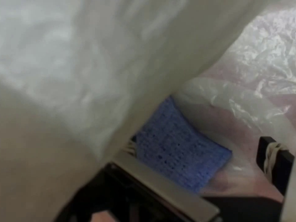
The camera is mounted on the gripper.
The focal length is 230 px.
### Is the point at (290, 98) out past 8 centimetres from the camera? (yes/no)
Yes

